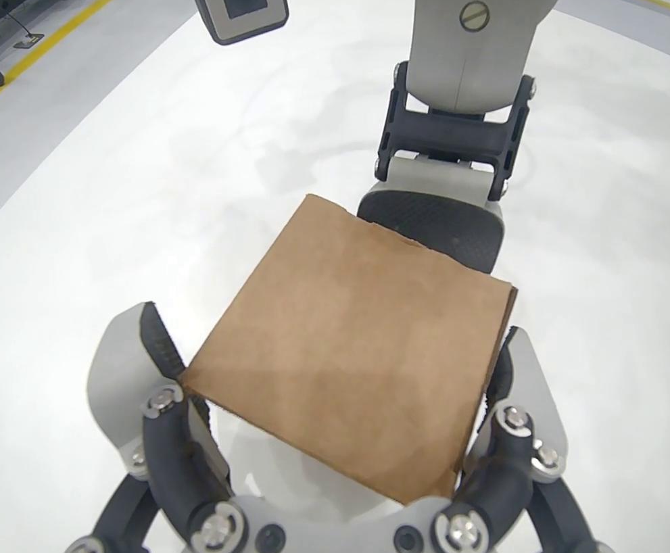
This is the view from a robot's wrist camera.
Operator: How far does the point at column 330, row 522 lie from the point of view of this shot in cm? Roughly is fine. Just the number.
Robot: 14
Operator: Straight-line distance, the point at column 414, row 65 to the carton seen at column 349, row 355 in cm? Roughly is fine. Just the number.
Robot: 10
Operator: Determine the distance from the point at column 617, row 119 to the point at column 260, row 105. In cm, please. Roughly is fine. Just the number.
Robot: 33
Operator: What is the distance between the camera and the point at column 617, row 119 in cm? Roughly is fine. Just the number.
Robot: 30
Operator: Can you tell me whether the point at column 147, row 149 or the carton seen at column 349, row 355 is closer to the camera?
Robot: carton seen at column 349, row 355
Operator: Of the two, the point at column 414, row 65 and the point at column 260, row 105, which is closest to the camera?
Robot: point at column 414, row 65
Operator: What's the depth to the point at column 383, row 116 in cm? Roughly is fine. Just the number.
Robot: 28
